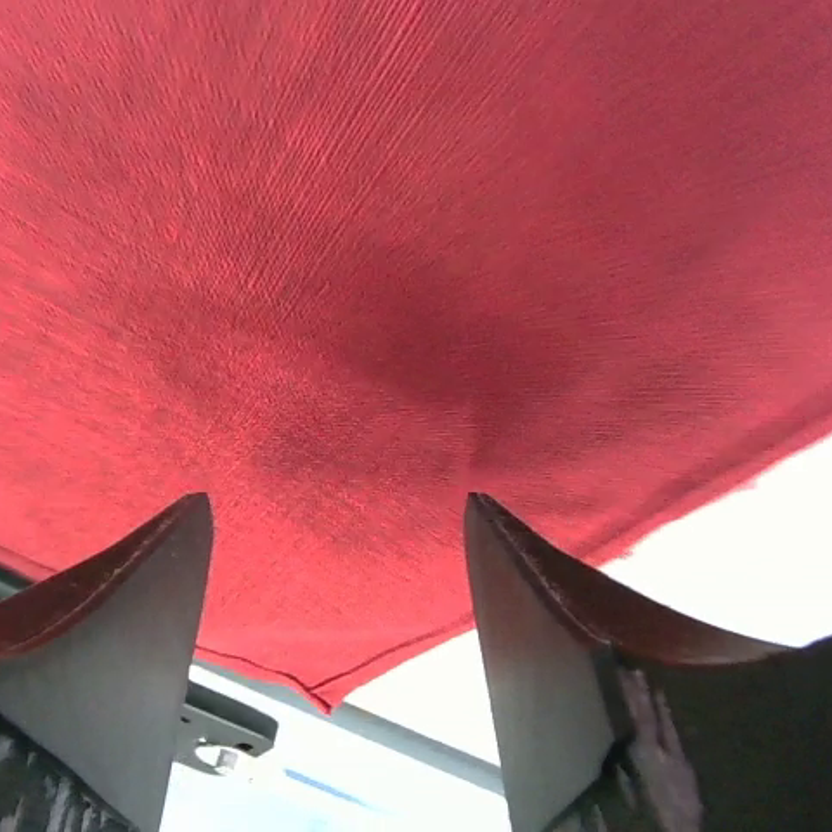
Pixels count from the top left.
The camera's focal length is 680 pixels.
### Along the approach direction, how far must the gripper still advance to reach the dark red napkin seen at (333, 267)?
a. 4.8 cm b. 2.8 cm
b

